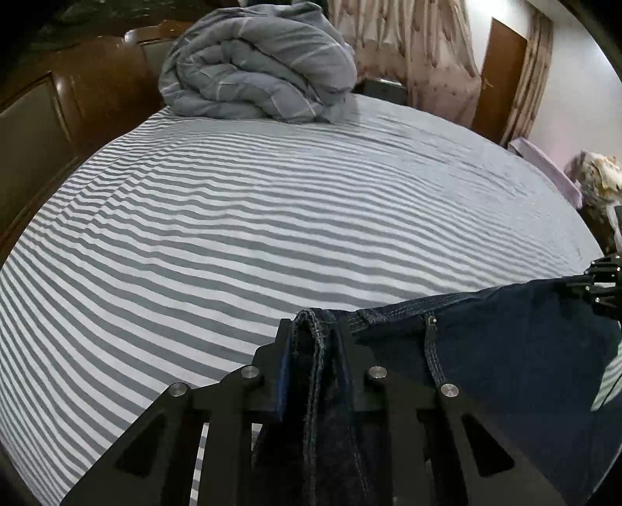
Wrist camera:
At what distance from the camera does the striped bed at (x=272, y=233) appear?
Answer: Approximately 24.0 cm.
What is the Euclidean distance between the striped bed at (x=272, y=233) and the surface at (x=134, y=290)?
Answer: The distance is about 15.0 cm.
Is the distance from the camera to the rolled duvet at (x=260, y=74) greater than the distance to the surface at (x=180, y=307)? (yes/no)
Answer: Yes
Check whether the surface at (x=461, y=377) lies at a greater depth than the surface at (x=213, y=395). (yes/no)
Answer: Yes
